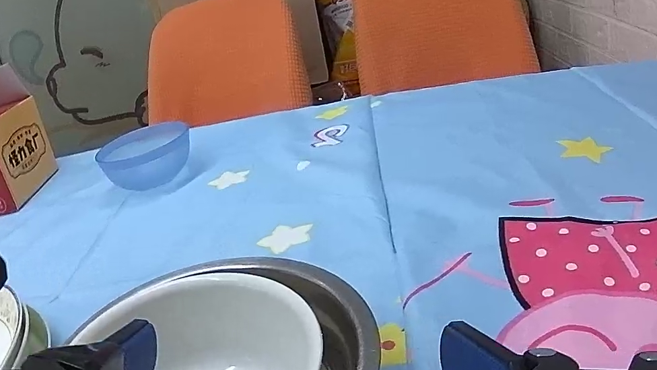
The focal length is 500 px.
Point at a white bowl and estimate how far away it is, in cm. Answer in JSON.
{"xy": [228, 362], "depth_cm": 22.9}
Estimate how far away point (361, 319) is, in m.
0.18
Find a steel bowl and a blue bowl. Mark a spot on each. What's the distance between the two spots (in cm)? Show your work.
Steel bowl: at (349, 335), depth ≈ 17.3 cm
Blue bowl: at (144, 156), depth ≈ 44.7 cm
Difference in the image plane ≈ 18.4 cm
Depth difference = 44.7 - 17.3 = 27.4 cm
Distance = √(difference in the image plane² + depth difference²) = √(18.4² + 27.4²) = 33.0 cm
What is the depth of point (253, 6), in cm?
97.6
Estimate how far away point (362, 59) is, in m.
0.98
